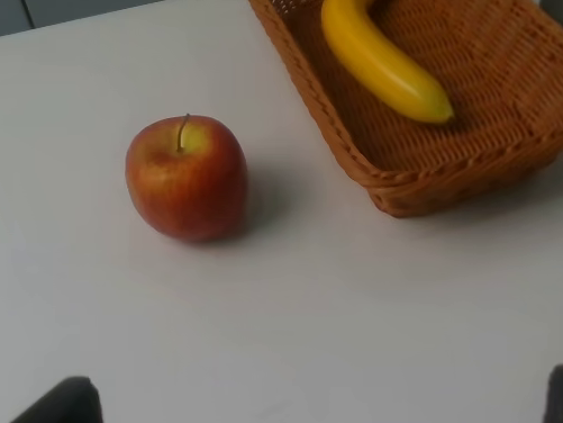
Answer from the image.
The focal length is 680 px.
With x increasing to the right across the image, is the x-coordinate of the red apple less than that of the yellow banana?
Yes
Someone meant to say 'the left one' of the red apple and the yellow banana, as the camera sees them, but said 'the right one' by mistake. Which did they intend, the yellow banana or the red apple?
The red apple
